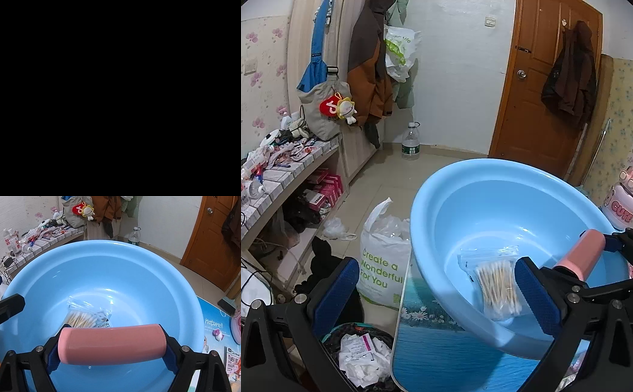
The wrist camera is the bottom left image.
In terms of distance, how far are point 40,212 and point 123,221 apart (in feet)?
3.614

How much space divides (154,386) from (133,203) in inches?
54.47

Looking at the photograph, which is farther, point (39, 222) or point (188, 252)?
point (188, 252)

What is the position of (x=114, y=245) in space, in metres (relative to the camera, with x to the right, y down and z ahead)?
(-0.010, -0.089, 0.197)

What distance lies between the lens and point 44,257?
15.1 centimetres

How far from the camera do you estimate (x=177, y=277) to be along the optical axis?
15.1cm

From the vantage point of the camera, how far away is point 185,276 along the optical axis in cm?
125.9

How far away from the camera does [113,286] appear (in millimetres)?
224

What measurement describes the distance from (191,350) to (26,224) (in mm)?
1293

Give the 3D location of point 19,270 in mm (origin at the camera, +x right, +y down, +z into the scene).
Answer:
(-660, -158, 518)

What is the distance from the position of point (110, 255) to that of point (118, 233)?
159.6 centimetres

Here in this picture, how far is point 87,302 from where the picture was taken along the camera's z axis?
20.9cm

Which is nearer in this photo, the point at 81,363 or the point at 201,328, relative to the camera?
the point at 81,363

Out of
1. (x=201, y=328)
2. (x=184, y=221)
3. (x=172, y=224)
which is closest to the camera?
(x=201, y=328)

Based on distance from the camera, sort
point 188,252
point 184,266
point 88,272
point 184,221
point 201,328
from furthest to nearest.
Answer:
1. point 184,266
2. point 188,252
3. point 184,221
4. point 88,272
5. point 201,328

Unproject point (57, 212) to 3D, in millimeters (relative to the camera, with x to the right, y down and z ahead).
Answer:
(-661, -898, 859)

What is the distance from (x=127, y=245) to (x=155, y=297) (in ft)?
0.340

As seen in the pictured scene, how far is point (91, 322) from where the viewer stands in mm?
180

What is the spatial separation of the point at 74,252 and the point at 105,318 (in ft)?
0.427

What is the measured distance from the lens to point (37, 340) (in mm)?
118

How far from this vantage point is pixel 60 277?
18.4 centimetres

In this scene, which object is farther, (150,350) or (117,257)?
(117,257)

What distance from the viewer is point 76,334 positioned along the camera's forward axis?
3.17 inches
